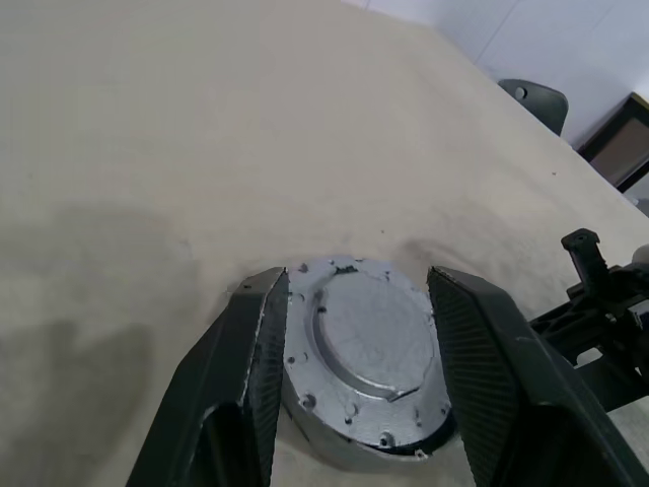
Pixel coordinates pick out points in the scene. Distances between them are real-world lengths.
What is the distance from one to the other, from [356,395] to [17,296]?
0.431 feet

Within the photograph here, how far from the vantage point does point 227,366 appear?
0.065 meters

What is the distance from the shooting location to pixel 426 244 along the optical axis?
0.277 meters

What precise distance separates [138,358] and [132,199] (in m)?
0.086

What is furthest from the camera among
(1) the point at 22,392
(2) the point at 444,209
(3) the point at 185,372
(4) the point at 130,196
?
(2) the point at 444,209

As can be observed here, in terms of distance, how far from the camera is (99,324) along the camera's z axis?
0.503 ft

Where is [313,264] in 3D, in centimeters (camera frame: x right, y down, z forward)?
(-0.5, 0.8, 19.2)

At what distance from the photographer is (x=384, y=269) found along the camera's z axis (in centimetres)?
20.6

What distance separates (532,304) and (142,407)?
0.256 m

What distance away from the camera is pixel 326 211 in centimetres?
25.4

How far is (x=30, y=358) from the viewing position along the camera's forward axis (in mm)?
136

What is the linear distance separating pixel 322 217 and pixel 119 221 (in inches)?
4.50

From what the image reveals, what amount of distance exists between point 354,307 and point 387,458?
0.057 metres

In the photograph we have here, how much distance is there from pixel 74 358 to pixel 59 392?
12 mm

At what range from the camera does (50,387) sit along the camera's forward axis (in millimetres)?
133

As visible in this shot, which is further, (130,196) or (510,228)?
(510,228)

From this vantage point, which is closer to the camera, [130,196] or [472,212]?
[130,196]

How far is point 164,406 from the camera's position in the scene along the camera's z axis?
6.2 centimetres

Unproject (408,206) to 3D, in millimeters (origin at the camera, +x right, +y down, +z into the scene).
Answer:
(63, -31, 298)

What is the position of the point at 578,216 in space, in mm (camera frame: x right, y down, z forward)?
(275, -35, 427)

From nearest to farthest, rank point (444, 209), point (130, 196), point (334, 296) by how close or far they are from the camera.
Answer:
point (334, 296)
point (130, 196)
point (444, 209)

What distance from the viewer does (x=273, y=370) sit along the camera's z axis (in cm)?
8.1

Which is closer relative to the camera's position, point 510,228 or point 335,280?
point 335,280
